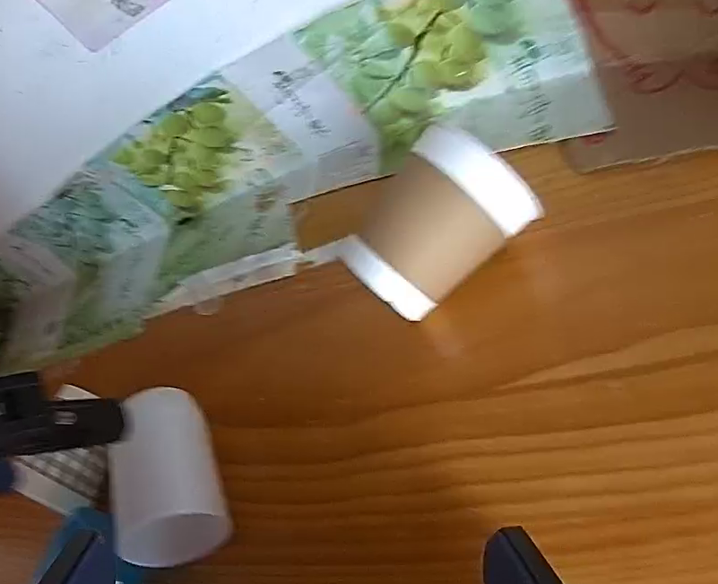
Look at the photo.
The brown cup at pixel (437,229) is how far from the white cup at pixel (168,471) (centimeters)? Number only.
17.9

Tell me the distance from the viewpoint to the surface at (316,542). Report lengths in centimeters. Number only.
24.9

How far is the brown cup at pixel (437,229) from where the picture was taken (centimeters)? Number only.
24.7

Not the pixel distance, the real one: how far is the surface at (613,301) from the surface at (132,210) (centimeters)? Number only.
39.3

